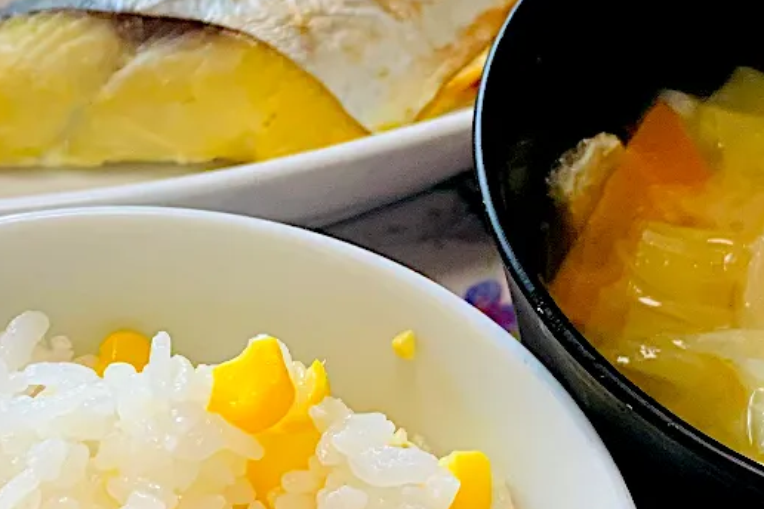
Going straight from the carrot slice in soup located at column 630, row 206 to the grilled fish fillet located at column 219, row 33 covers 8.8 cm.
The photo places the grilled fish fillet at a depth of 36.2 cm.
